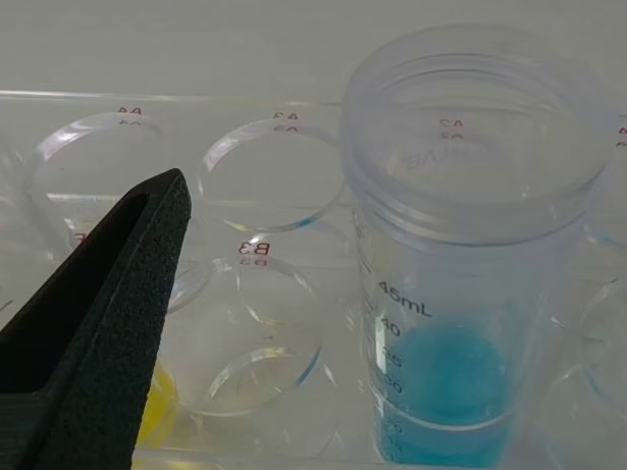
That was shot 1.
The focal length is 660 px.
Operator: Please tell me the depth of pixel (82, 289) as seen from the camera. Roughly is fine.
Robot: 4 inches
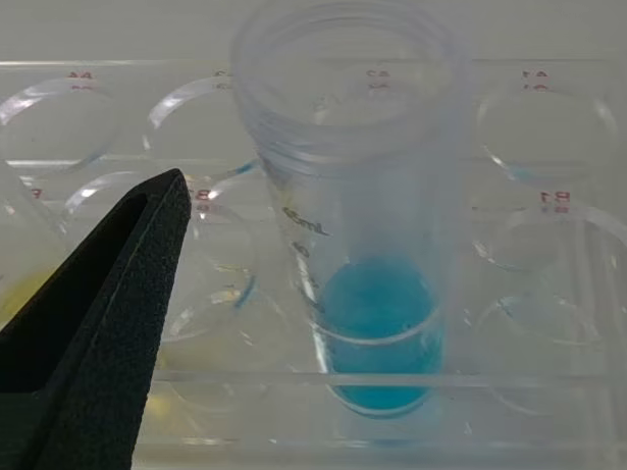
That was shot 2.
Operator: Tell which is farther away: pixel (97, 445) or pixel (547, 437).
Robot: Pixel (547, 437)
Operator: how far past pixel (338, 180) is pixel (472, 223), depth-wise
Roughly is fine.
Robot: 4 inches
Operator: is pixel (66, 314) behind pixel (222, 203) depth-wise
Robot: No
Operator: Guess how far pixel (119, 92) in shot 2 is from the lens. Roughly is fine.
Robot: 11 inches
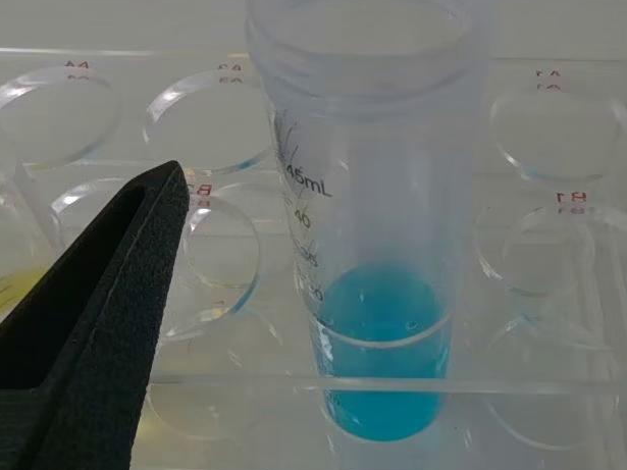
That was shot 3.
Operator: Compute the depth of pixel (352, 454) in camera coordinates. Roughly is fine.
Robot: 7 inches
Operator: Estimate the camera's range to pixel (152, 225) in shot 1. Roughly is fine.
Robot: 4 inches
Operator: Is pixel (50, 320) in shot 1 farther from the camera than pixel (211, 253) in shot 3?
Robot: No
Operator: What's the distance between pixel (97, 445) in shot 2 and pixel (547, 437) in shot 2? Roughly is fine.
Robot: 5 inches
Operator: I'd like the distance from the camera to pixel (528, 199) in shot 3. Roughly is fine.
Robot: 8 inches
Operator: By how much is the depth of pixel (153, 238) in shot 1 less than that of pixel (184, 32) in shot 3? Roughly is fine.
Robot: 7 inches
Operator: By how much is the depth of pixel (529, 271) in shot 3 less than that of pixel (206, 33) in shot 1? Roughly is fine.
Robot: 3 inches
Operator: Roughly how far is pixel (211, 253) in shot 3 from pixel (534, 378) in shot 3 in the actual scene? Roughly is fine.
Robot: 4 inches
